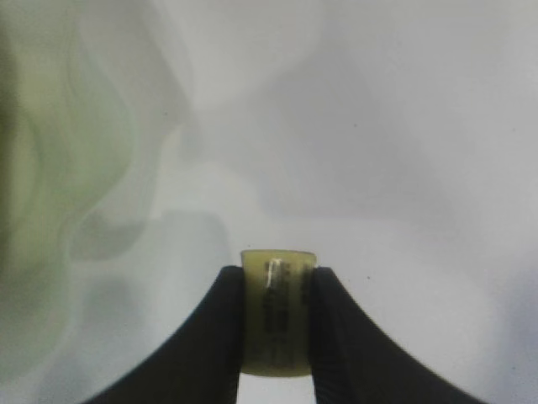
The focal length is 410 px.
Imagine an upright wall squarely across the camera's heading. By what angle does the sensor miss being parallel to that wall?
84°

